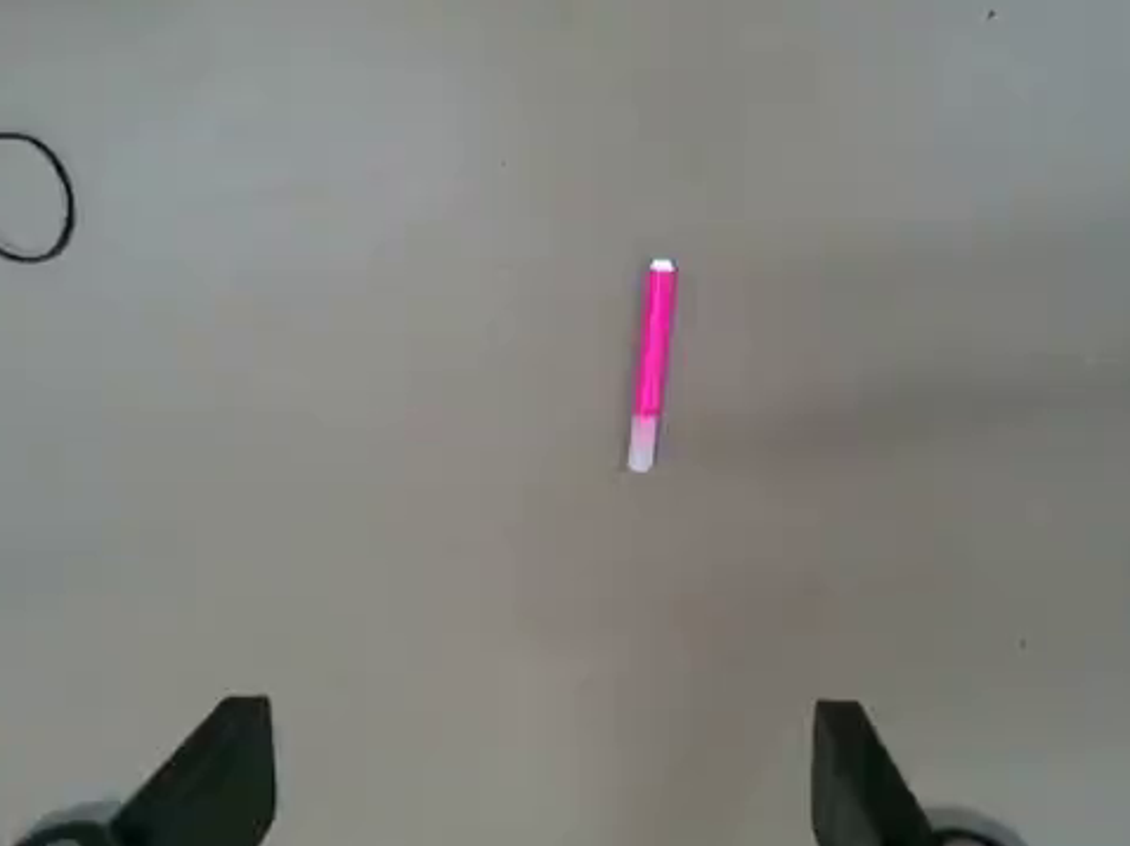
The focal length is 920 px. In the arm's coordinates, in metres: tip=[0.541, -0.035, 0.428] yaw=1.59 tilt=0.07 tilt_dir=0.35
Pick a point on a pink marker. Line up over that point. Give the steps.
Pink marker: at (665, 272)
Spot straight below the gripper: (579, 365)
Error right in the picture ≈ 0.053 m
Error up in the picture ≈ 0.057 m
Picture right, in the arm's axes = (cos(yaw), sin(yaw)) = (cos(1.59), sin(1.59)) = (-0.019, 1.000)
Picture up, in the arm's axes = (-sin(yaw), cos(yaw)) = (-1.000, -0.019)
Move = error right × picture right + error up × picture up = 0.053 × (-0.019, 1.000) + 0.057 × (-1.000, -0.019) = (-0.058, 0.052) m
Target = tip + move = (0.541, -0.035) + (-0.058, 0.052) = (0.483, 0.017) m
Length of the move = √((-0.058)² + 0.052²) = 0.078 m
Lined up before the move (within 0.02 m)? 0.078 ≥ 0.02, so no
